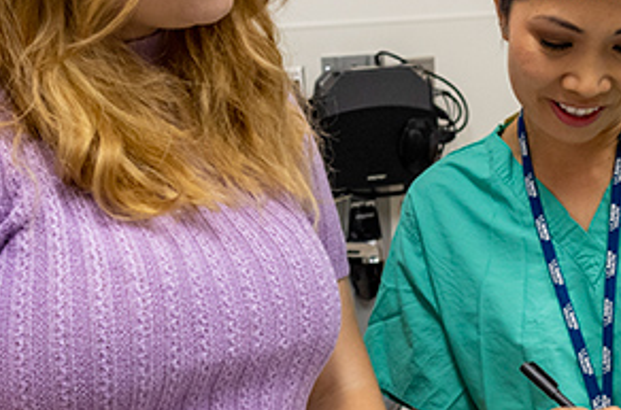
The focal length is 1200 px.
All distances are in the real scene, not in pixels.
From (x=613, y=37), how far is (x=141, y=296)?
0.54 m

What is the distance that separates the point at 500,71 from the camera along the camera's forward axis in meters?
2.53

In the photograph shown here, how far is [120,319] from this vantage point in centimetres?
102

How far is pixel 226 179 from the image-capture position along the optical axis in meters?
1.18

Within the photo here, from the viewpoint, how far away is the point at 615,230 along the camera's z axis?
4.27ft

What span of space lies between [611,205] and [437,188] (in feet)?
0.66

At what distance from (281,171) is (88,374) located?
12.4 inches

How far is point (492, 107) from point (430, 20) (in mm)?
235

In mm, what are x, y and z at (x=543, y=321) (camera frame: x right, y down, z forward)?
(251, 126, 1288)

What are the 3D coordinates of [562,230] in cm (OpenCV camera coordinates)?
(28, 3, 133)

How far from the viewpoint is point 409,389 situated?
1385 mm

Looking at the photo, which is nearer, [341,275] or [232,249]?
[232,249]

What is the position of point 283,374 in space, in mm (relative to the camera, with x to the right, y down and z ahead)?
(-24, 160, 1153)

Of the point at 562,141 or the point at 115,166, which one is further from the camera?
the point at 562,141

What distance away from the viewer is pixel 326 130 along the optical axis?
2202 millimetres

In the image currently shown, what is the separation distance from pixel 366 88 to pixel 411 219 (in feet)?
2.75

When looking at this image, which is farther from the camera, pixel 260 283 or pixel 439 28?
pixel 439 28

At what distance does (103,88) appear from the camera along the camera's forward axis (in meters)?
1.10

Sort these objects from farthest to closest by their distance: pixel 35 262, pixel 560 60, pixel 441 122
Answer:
pixel 441 122
pixel 560 60
pixel 35 262

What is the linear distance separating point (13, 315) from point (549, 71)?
0.58m

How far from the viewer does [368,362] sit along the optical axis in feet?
4.51

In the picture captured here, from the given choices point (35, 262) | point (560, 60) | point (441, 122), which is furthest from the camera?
point (441, 122)

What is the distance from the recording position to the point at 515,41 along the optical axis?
1.25 metres
